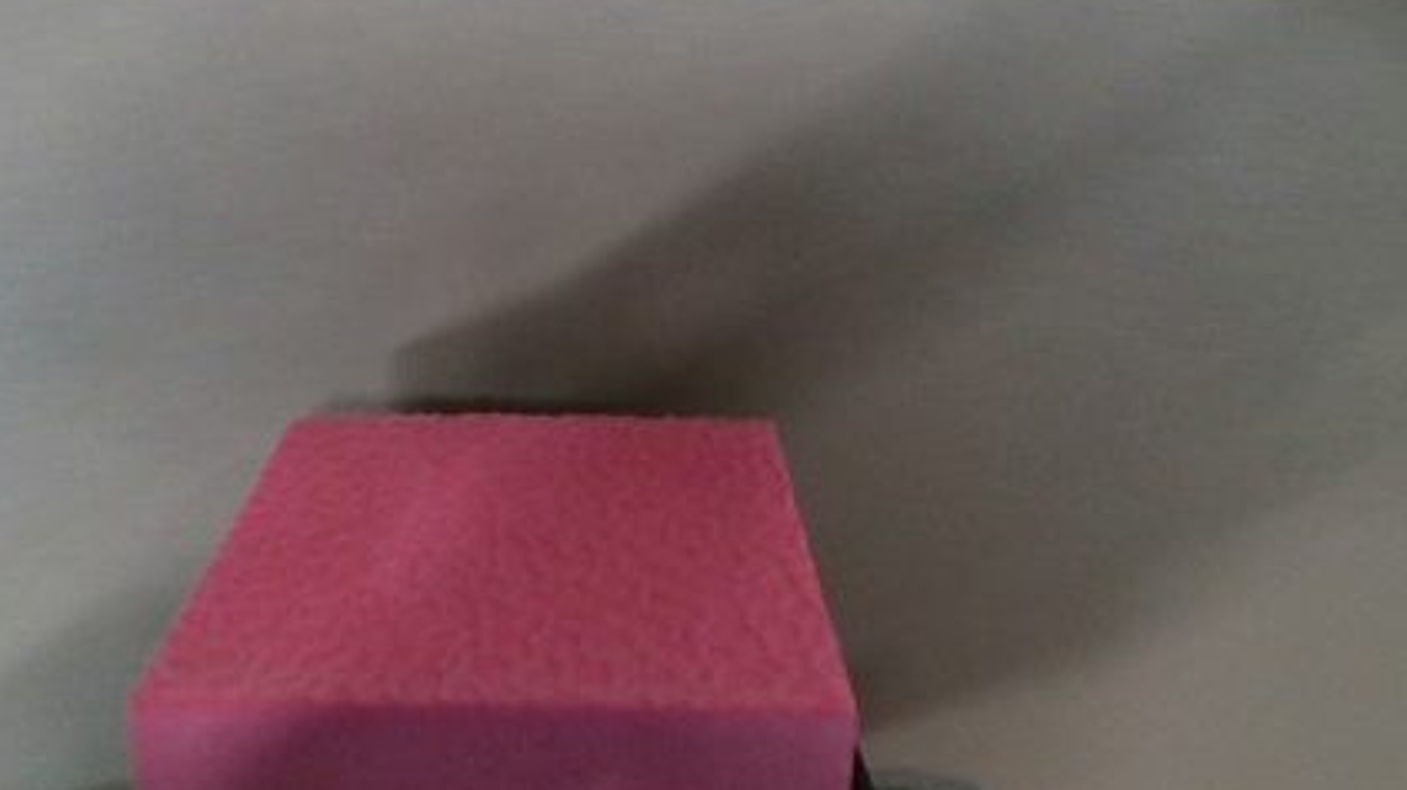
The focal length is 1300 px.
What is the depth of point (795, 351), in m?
0.165
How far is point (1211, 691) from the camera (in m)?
0.173
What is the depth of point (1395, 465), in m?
0.164
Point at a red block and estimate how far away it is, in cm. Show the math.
Pixel: (498, 728)
Edges: (131, 716), (851, 716)
Span in the image = 851 − 131 = 720 px
Real span ≈ 5.8 cm
Distance from the camera = focal length × real span ÷ span in the image = 1300 × 5.8 ÷ 720 = 10.5 cm
